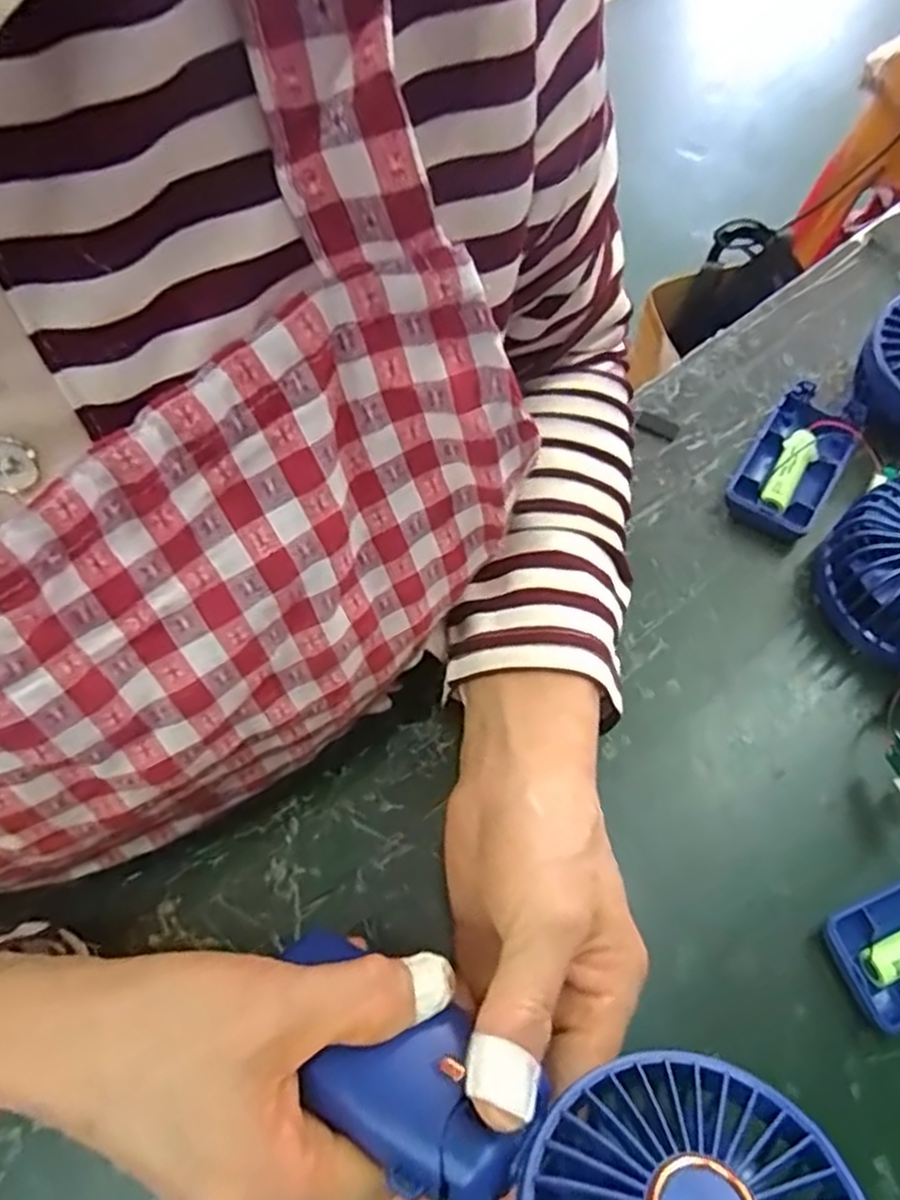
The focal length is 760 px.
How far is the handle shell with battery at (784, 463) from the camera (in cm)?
39.5
